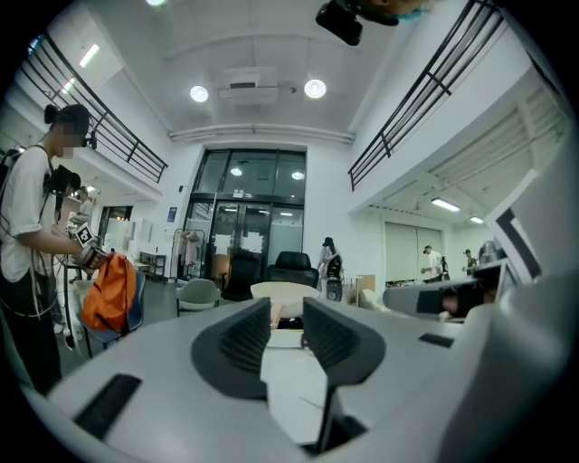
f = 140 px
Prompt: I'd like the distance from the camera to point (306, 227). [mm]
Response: 3317

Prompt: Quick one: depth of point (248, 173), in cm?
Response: 387.7

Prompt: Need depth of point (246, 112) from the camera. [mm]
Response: 3516

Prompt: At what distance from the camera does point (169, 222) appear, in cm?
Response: 313.6

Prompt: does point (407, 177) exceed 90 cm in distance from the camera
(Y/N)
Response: Y

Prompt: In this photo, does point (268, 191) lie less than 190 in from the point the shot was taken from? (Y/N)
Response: Y

